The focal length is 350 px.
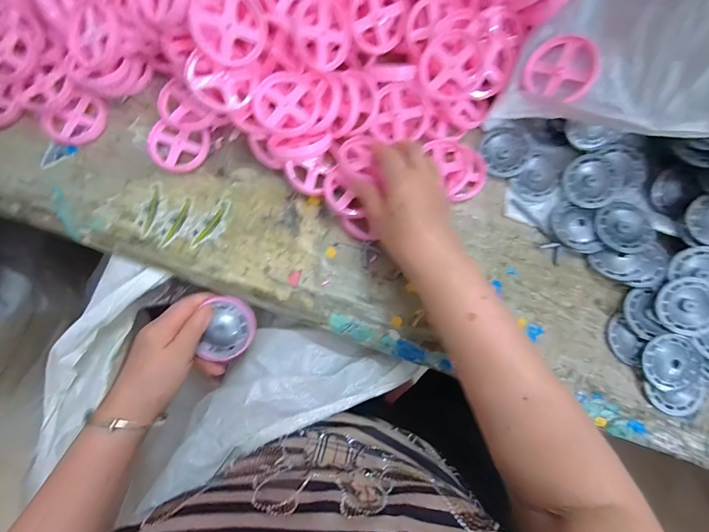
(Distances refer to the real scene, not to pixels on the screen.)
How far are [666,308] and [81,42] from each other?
670 millimetres

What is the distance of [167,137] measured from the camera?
399mm

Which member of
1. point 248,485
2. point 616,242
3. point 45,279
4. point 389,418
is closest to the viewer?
point 248,485

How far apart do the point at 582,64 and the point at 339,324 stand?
1.169ft

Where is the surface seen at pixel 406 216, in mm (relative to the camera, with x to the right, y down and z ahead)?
(43, -41, 288)

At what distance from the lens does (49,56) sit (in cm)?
40.4

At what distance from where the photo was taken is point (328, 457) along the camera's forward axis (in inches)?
11.63

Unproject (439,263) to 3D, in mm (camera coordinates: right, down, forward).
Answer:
(67, -2, 274)

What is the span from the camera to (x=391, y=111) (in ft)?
1.247

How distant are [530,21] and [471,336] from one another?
34.2cm

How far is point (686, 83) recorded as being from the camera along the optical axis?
30.7cm

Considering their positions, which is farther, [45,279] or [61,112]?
[45,279]

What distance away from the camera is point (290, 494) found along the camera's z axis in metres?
0.226

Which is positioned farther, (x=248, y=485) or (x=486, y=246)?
(x=486, y=246)

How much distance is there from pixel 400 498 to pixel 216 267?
275 mm

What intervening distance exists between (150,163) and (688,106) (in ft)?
1.765

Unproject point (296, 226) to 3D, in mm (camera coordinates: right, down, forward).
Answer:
(-64, -44, 383)

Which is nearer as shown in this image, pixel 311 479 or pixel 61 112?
pixel 311 479

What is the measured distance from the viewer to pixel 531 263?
0.379m

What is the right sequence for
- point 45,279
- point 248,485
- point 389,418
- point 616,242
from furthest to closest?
point 45,279
point 389,418
point 616,242
point 248,485

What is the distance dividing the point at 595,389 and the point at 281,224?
36.9 cm

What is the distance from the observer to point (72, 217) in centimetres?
38.0

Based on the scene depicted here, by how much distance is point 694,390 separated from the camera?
347 mm
